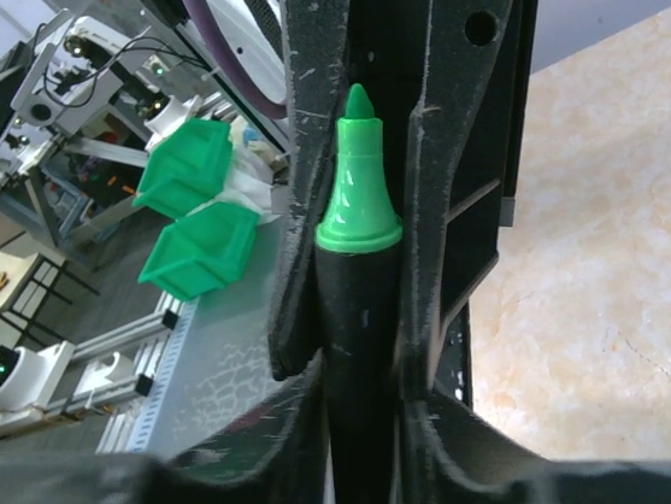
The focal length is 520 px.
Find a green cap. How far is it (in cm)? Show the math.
Pixel: (360, 226)
Edge pixels: (355, 253), (381, 120)
Size in the image = sqrt((381 - 355)^2 + (253 - 120)^2) = 136 px
Physical size: about 2.4 cm
Depth = focal length * physical size / size in the image = 520 * 2.4 / 136 = 9.2 cm
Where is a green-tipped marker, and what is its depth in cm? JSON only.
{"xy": [357, 258], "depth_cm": 9.1}
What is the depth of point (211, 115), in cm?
138.8
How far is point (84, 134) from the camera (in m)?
3.09
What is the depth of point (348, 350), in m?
0.10
